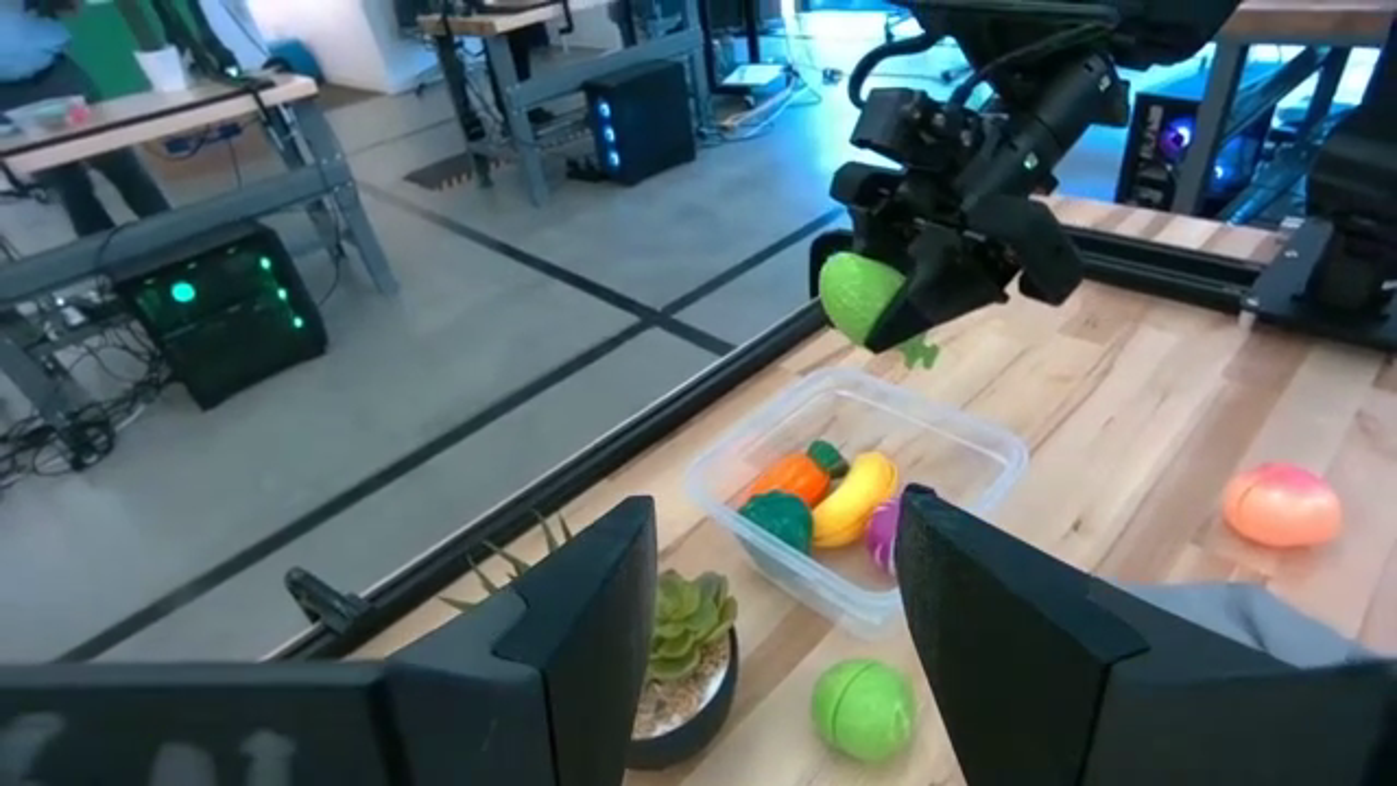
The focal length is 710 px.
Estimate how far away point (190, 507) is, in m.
1.96
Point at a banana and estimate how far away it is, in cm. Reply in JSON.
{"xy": [865, 490], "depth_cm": 47.8}
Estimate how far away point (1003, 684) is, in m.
0.07
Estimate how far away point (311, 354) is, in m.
2.55
